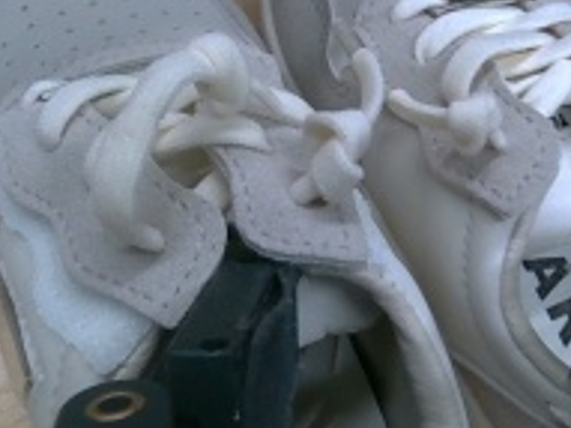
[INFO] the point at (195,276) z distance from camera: 81 millimetres.
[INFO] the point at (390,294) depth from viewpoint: 83 millimetres.
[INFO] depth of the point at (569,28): 111 millimetres.
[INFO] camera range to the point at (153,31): 119 millimetres.
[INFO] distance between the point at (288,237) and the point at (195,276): 12 millimetres.
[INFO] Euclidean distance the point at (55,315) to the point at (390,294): 42 millimetres.
